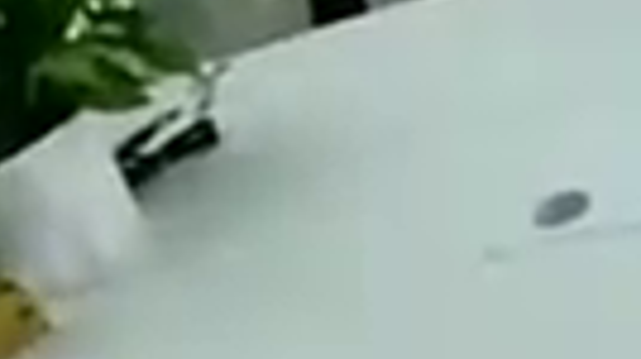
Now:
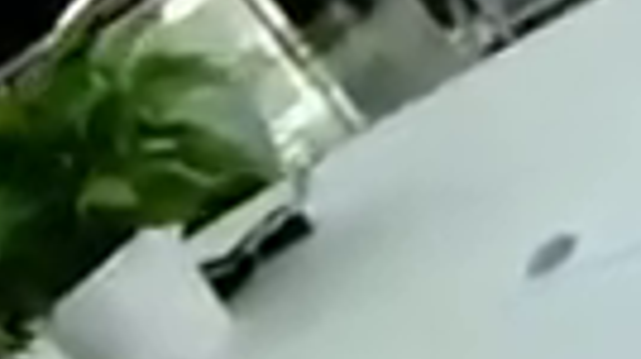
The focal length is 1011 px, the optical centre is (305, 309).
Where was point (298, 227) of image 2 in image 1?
[206, 136]
